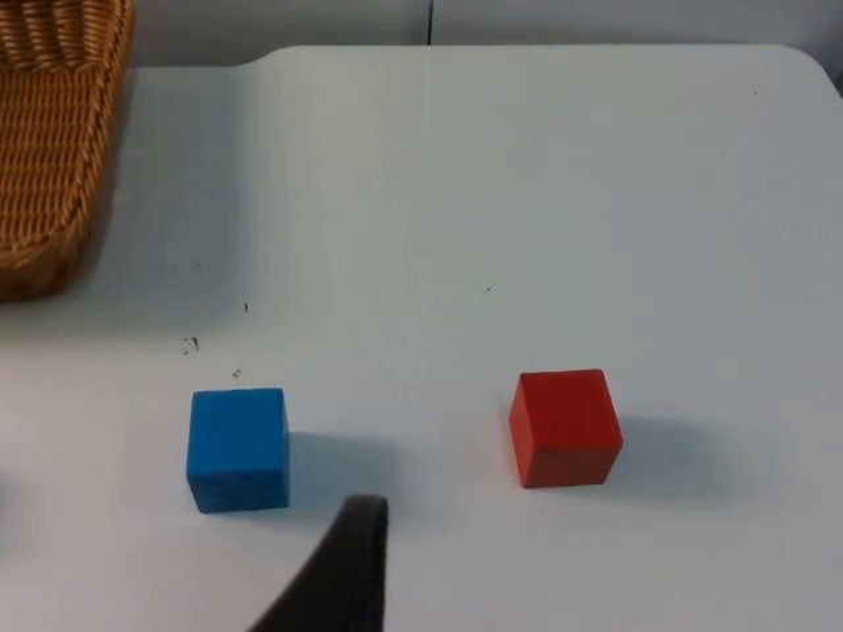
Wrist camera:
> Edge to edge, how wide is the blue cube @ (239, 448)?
0.052 metres
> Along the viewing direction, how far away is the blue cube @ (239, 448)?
0.417 metres
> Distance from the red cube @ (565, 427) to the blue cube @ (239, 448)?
0.173 metres
